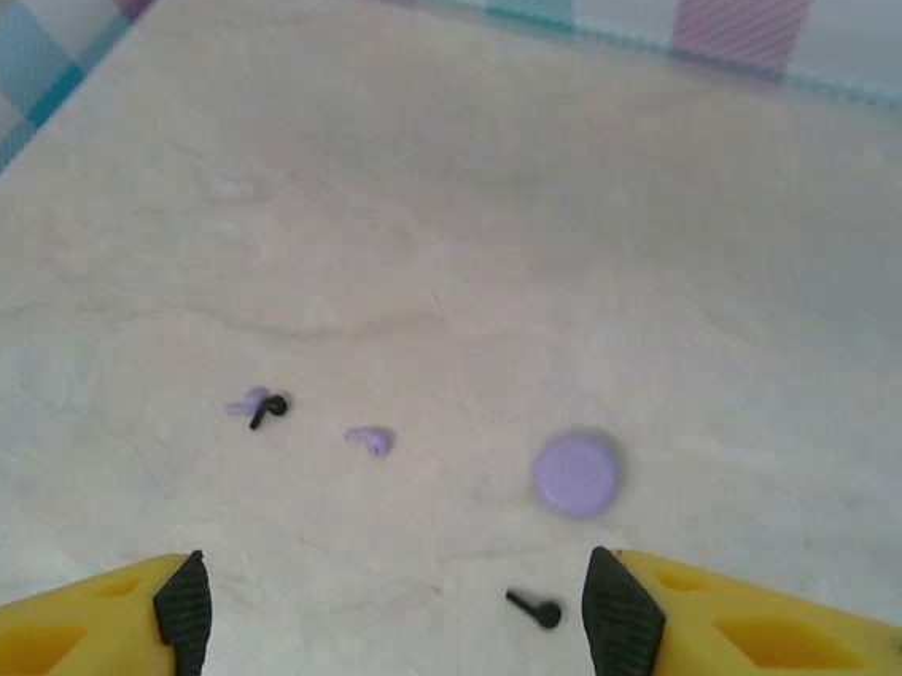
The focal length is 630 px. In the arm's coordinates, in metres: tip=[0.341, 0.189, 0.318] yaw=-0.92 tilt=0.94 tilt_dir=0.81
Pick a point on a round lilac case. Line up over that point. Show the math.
Round lilac case: at (575, 473)
Where the gripper would land: (512, 637)
Gap right in the image: about 0.046 m
Gap up in the image: about 0.087 m
Image right, in the arm's axes = (cos(yaw), sin(yaw)) = (cos(-0.92), sin(-0.92)) = (0.606, -0.796)
Image up, in the arm's axes = (-sin(yaw), cos(yaw)) = (0.796, 0.606)
Move = gap right * image right + gap up * image up = 0.046 * (0.606, -0.796) + 0.087 * (0.796, 0.606) = (0.097, 0.016) m
New position = tip + move = (0.341, 0.189) + (0.097, 0.016) = (0.438, 0.205) m
Length of the move = sqrt(0.097^2 + 0.016^2) = 0.098 m
Lined up already (within 0.02 m)? 0.098 >= 0.02, so no
